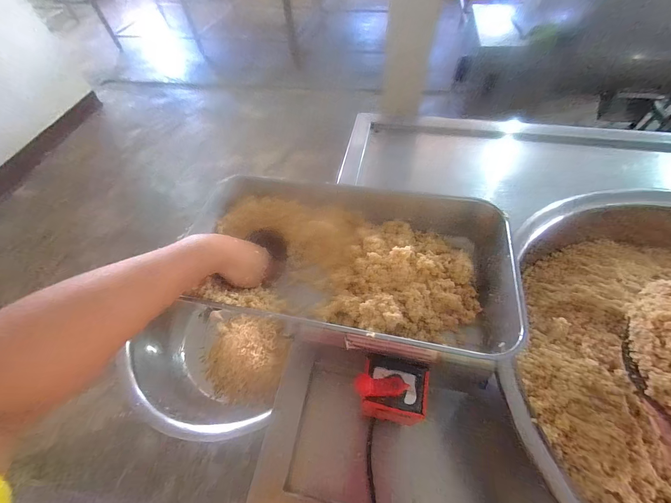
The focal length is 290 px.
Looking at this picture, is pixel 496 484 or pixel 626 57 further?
pixel 626 57

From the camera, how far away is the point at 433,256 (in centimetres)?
35.1

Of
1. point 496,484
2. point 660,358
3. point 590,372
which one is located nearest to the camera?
point 660,358

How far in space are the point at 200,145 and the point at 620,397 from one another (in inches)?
95.39

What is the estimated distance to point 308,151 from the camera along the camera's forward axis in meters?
2.261

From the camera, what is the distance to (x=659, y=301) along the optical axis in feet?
1.000

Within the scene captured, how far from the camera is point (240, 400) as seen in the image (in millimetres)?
803

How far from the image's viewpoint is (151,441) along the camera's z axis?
1160mm

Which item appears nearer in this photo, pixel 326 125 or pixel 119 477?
pixel 119 477

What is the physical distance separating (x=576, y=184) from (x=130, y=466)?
1872 mm

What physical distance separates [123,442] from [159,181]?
1.614 meters

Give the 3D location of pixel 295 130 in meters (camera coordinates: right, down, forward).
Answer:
(-0.308, -0.932, 2.224)

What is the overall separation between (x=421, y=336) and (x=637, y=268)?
0.427 meters

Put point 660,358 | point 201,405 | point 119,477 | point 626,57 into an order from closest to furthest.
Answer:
point 660,358, point 201,405, point 119,477, point 626,57

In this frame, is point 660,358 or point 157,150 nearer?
point 660,358

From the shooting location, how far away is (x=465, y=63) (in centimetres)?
183.1

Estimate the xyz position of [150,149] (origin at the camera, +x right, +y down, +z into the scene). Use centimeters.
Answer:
(-136.6, -74.9, 212.0)

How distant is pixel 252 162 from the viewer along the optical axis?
206.8 cm

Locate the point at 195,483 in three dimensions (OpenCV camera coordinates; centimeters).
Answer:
(-52.7, 87.0, 107.9)

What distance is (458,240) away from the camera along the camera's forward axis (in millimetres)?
403

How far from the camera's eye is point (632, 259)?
0.491 meters

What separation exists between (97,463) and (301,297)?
4.596 feet

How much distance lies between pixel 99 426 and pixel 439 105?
9.514 feet
